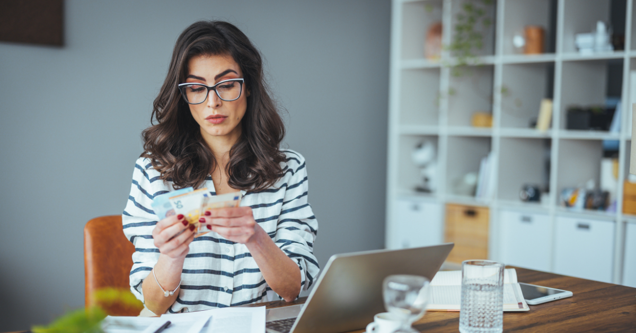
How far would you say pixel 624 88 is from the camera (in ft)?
8.66

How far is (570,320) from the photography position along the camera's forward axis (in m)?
1.09

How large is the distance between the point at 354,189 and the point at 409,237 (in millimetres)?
501

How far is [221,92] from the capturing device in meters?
1.47

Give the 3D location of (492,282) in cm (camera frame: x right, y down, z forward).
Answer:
(32, 22, 96)

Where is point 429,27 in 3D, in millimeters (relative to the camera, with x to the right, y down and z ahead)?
(765, -958, 3537)

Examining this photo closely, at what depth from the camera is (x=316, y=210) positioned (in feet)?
10.9

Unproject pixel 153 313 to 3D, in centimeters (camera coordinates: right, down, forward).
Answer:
(-43, 38, 134)

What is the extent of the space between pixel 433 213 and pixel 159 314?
2365 mm

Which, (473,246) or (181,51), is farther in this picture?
(473,246)

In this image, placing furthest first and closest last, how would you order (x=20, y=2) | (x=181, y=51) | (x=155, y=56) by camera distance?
(x=155, y=56), (x=20, y=2), (x=181, y=51)

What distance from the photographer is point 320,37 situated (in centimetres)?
328

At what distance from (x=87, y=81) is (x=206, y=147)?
120cm

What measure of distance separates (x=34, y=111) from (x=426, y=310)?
197 cm

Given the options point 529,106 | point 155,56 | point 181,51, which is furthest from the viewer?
point 529,106

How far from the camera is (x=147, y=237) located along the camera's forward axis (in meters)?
1.39

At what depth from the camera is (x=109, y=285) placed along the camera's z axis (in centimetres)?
147

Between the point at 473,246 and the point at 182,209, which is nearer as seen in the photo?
the point at 182,209

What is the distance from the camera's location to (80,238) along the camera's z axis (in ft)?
8.01

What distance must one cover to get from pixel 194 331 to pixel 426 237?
2.69m

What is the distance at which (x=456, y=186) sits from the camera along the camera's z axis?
134 inches

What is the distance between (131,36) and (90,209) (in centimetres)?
87

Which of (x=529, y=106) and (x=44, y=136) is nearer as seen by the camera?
(x=44, y=136)
